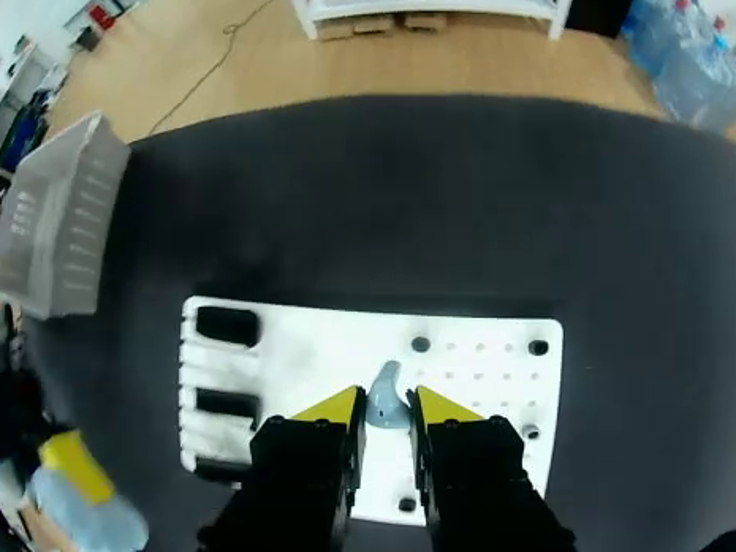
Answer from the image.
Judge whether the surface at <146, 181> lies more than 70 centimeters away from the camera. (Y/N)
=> N
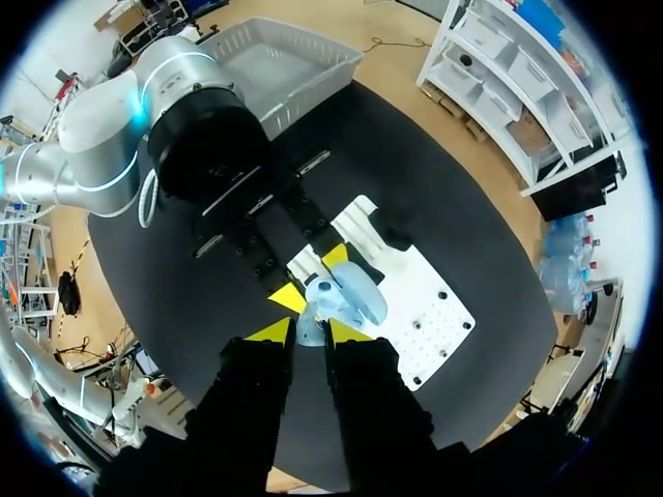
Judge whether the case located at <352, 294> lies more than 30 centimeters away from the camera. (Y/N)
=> N
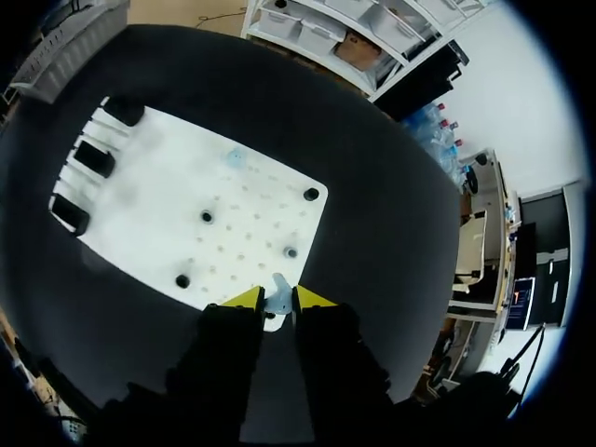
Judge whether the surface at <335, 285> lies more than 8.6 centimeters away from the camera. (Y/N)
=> Y
